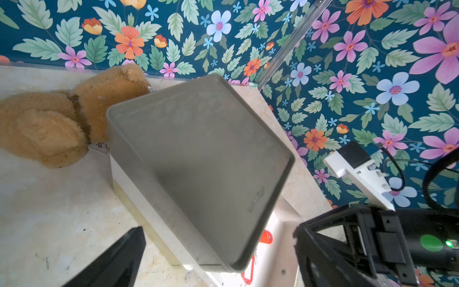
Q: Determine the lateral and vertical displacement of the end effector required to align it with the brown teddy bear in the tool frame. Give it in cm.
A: left 23.5, up 1.4
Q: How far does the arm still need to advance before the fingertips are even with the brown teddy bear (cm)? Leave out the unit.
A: 14.4
